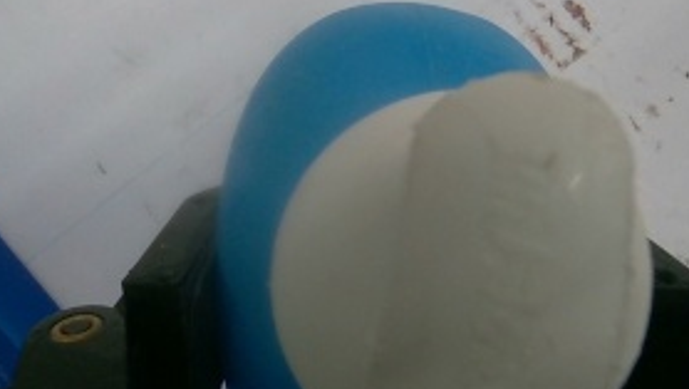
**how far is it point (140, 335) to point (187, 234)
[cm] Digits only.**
1.8

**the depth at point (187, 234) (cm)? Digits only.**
8.4

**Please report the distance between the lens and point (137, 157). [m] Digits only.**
0.227

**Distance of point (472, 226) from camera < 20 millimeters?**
No.

